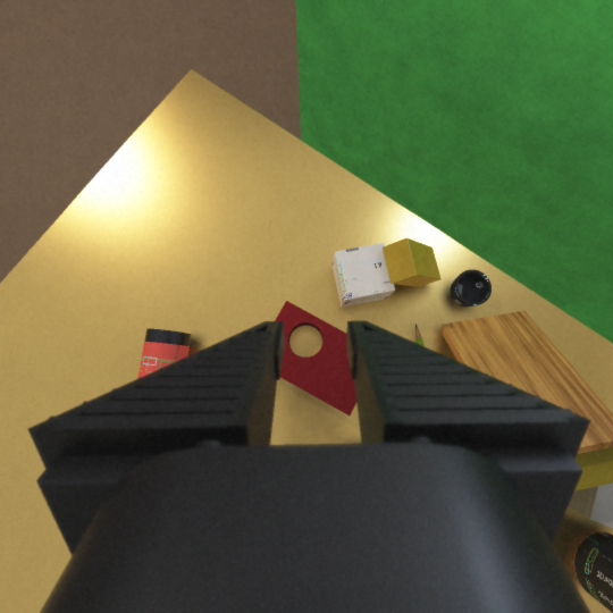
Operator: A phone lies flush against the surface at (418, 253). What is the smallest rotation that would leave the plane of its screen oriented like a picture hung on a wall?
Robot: 41°
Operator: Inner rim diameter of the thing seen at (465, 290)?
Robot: 0.04 m
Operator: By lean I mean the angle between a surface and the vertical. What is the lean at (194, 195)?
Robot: 90°
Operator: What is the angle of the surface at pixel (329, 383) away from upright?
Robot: 90°
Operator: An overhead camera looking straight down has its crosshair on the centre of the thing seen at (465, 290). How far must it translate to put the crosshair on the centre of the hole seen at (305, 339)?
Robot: 0.22 m
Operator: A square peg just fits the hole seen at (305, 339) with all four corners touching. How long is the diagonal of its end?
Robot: 0.04 m
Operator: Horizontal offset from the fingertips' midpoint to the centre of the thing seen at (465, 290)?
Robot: 0.23 m
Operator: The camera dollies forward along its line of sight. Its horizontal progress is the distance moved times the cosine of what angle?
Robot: 80°
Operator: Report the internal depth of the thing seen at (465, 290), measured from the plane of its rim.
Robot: 0.02 m
